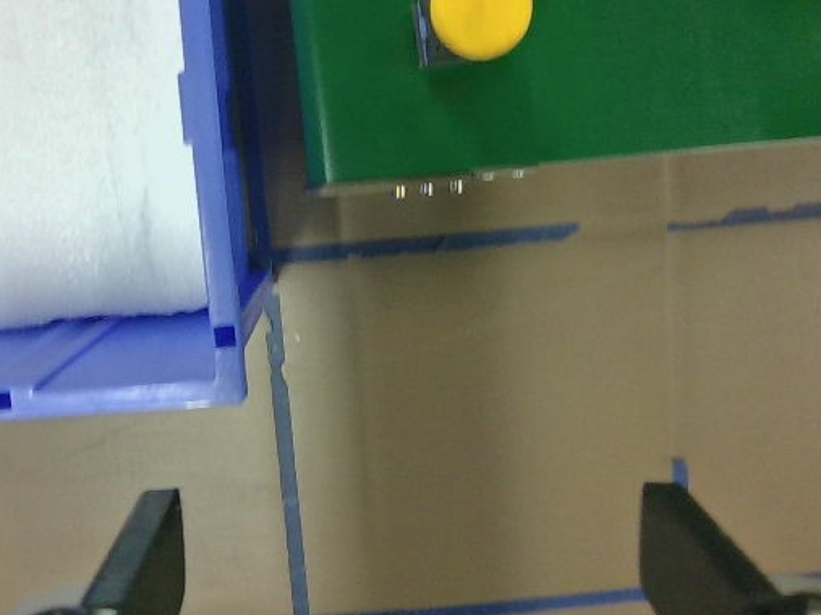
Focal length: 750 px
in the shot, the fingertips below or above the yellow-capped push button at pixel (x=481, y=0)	below
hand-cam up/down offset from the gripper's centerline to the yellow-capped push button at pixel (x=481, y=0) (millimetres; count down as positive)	-142
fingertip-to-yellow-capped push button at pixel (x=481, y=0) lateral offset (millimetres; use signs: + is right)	45
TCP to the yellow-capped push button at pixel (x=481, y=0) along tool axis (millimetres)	178
